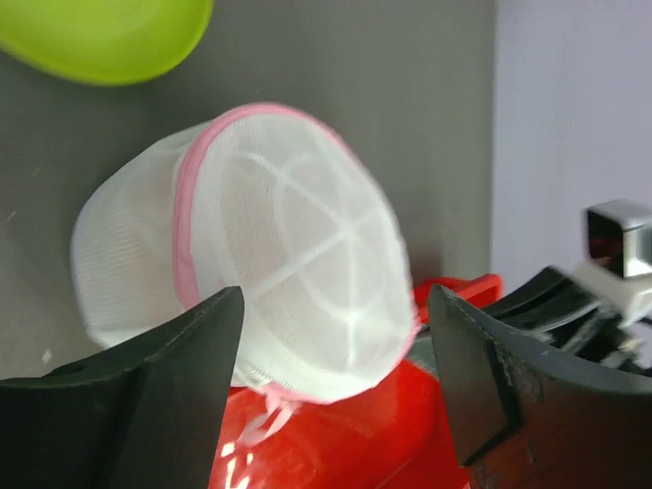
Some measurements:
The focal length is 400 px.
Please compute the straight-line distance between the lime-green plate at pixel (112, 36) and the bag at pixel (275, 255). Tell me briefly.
Somewhere around 6.9 inches.
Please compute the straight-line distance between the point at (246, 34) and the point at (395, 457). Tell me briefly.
Somewhere around 20.7 inches.
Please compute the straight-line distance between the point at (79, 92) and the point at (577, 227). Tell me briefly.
Somewhere around 25.2 inches.
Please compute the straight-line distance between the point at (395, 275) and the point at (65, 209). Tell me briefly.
Somewhere around 8.1 inches.
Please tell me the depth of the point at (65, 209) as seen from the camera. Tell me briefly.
About 9.5 inches.
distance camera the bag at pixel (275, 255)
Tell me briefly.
The camera is 7.5 inches from the bag at pixel (275, 255).
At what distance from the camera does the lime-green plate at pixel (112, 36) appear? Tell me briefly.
Around 9.4 inches.
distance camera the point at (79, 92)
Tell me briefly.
It's about 9.4 inches away.
